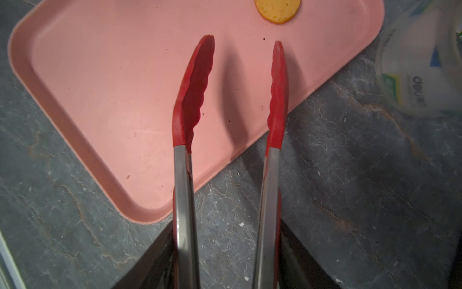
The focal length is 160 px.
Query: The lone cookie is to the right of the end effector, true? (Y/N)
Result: Y.
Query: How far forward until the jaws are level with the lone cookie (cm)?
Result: 12
